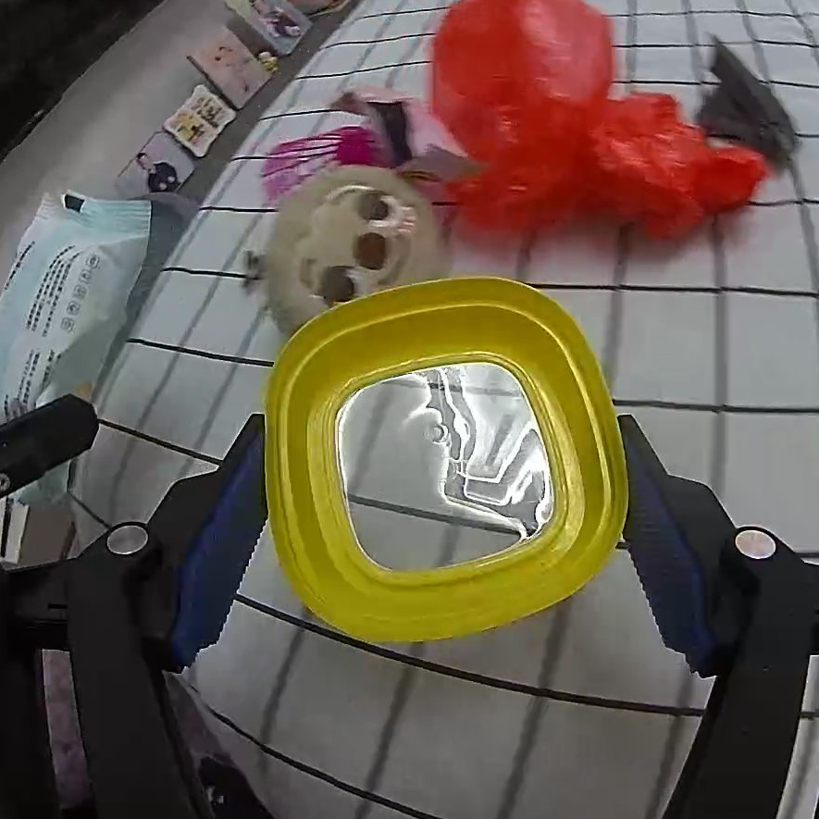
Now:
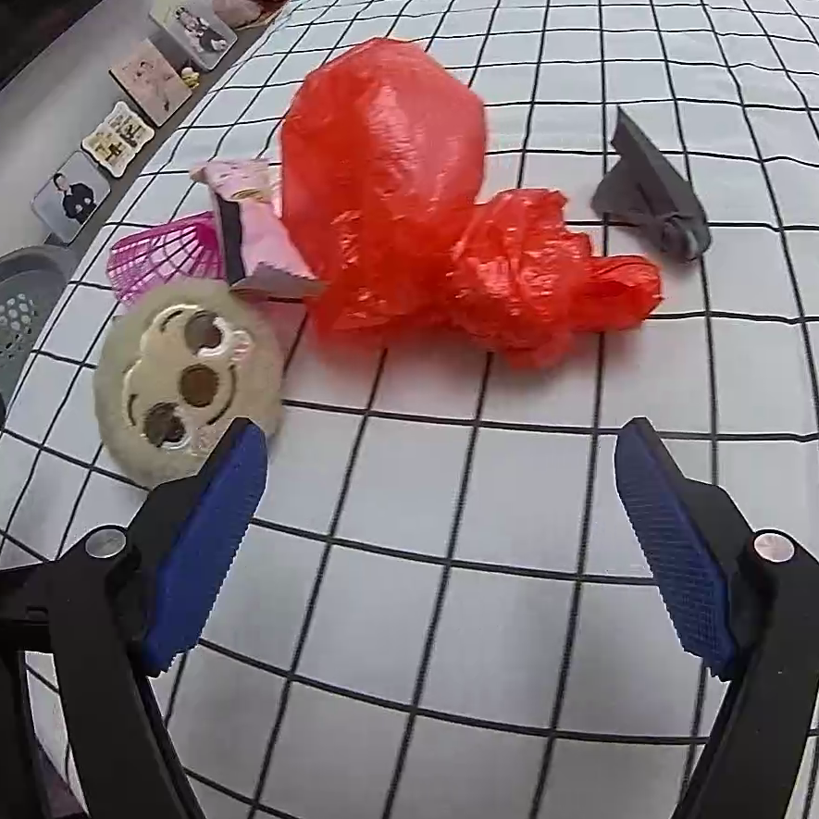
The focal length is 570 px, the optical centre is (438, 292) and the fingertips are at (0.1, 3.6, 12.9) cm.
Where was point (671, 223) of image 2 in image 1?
[765, 128]
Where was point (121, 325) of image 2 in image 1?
[286, 211]
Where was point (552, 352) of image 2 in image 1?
[682, 220]
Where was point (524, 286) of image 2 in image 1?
[658, 161]
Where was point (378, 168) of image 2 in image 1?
[535, 61]
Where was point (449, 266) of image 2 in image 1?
[595, 144]
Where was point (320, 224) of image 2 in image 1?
[478, 115]
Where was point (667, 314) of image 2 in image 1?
[766, 202]
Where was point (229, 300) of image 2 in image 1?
[395, 181]
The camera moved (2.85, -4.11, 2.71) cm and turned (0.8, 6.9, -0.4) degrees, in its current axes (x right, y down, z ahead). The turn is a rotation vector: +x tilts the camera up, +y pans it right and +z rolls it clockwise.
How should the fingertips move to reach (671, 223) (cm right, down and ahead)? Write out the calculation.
Same point in image 1: (765, 128)
Lens distortion: too large to triangulate
Estimated depth ≈ 20.0 cm
Right of the camera ≈ 8.8 cm
Down from the camera ≈ -2.6 cm
From the fingertips = (right, down, depth) - fingertips = (8.8, -2.6, 20.0) - (0.1, 3.6, 12.9) = (8.7, -6.2, 7.1) cm
Between the fingers? no
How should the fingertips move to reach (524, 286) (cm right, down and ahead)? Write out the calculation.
Same point in image 1: (658, 161)
Lens distortion: too large to triangulate
Estimated depth ≈ 16.3 cm
Right of the camera = (x - centre x) × depth / focal length = (524 - 438) × 16.3 / 570 = 2.5 cm
Down from the camera = (y - centre y) × depth / focal length = (286 - 292) × 16.3 / 570 = -0.2 cm
From the fingertips = (right, down, depth) - fingertips = (2.5, -0.2, 16.3) - (0.1, 3.6, 12.9) = (2.4, -3.8, 3.4) cm
Between the fingers? no
